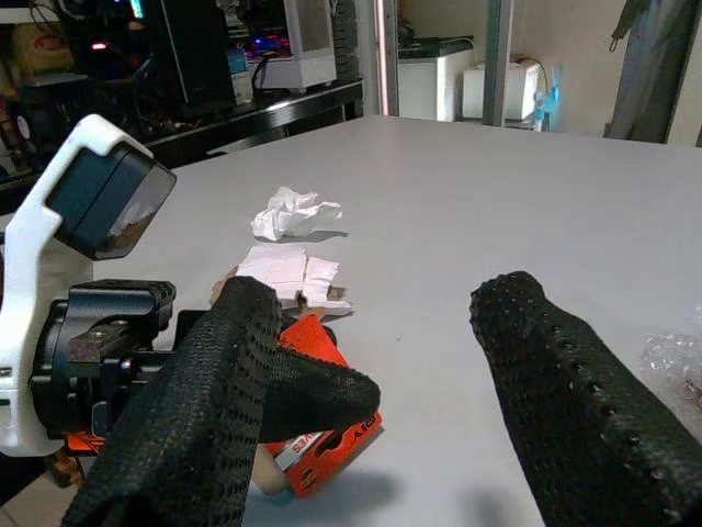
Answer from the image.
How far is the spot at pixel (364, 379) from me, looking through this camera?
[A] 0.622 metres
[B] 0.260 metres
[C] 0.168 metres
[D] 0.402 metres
[C] 0.168 metres

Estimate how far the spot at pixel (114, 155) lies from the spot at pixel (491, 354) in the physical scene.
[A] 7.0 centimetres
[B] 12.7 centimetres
[B] 12.7 centimetres

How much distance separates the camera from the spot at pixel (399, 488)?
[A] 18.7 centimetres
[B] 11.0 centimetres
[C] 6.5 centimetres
[A] 18.7 centimetres

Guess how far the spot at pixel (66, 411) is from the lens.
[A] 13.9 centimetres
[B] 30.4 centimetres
[A] 13.9 centimetres

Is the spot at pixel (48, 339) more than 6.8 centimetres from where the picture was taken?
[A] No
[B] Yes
[B] Yes

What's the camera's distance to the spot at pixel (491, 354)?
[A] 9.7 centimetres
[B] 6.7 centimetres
[A] 9.7 centimetres

